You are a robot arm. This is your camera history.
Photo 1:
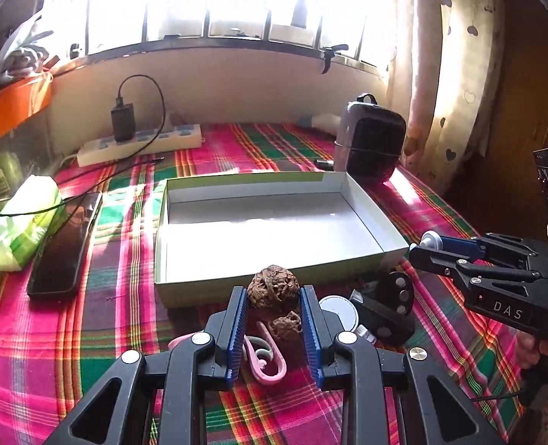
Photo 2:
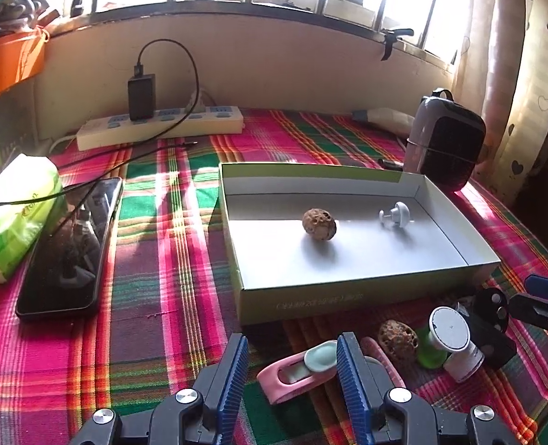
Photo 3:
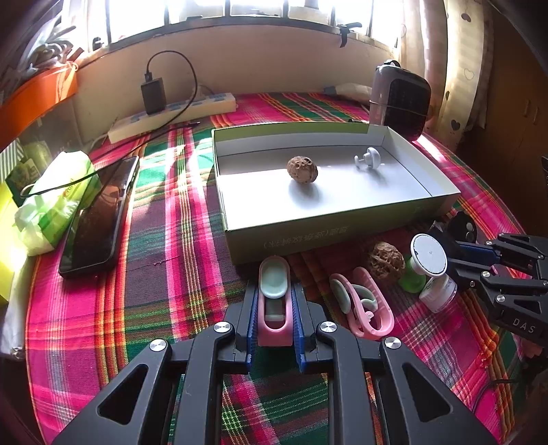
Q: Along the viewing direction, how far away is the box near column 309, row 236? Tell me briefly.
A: Approximately 13.5 centimeters.
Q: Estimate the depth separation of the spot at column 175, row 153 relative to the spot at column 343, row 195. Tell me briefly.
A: Roughly 4.9 centimeters.
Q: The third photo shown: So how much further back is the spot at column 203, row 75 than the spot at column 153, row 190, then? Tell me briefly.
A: Around 17.4 centimeters, I think.
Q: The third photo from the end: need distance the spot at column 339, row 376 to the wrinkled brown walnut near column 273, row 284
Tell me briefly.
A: Approximately 6.3 centimeters.
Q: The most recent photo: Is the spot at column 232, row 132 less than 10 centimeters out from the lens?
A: No.
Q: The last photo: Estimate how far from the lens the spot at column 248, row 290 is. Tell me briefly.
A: 10.7 centimeters from the camera.
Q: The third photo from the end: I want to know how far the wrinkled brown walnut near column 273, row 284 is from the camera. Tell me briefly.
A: It's about 11.7 centimeters away.
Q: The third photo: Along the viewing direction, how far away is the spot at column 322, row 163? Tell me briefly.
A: It's 22.2 centimeters away.
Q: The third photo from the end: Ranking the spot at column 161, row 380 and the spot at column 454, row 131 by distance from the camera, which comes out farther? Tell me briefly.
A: That would be the spot at column 454, row 131.
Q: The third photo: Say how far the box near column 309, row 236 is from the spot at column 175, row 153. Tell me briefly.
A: Around 21.2 centimeters.
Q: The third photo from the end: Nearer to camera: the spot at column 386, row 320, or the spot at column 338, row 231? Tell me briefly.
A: The spot at column 386, row 320 sits closer.
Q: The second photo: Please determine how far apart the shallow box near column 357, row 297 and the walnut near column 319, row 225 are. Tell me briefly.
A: I get 7.0 centimeters.
